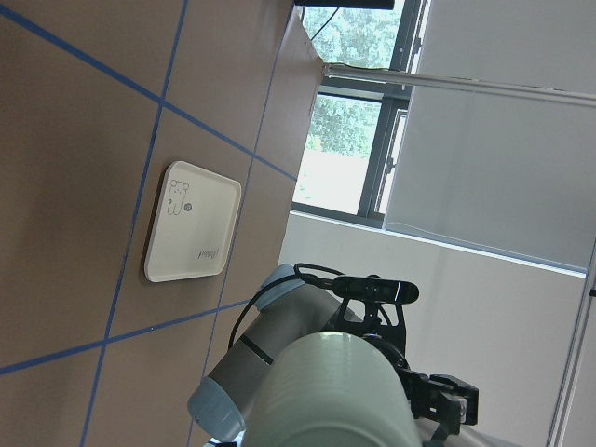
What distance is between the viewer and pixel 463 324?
229.5 cm

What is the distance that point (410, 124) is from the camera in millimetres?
2492

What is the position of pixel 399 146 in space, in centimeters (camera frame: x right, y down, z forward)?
(61.1, -47.6, 261.3)

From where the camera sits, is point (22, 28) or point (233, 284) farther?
point (233, 284)

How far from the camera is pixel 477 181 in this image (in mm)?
2376

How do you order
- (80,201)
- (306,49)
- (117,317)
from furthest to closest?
1. (306,49)
2. (117,317)
3. (80,201)

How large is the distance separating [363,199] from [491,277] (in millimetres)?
854

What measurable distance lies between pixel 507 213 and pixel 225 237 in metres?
1.840

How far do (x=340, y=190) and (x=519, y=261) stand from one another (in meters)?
1.093

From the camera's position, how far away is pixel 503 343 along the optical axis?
2.230 meters

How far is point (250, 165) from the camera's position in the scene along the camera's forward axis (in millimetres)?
1065

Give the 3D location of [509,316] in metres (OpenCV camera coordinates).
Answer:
(1.091, 0.468, 2.225)

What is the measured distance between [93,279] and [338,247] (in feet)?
6.437

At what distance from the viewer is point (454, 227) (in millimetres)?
2408

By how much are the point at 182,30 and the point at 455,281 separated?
2016 millimetres

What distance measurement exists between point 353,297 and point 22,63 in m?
0.430

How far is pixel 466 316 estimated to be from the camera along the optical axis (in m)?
2.291

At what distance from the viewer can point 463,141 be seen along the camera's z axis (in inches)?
94.58

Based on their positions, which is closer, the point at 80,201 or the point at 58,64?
the point at 58,64

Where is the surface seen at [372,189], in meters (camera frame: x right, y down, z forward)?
(0.457, -0.222, 2.671)

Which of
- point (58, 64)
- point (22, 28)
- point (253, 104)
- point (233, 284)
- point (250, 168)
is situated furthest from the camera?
point (233, 284)

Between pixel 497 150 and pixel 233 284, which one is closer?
pixel 233 284

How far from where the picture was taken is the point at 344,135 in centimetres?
275.1
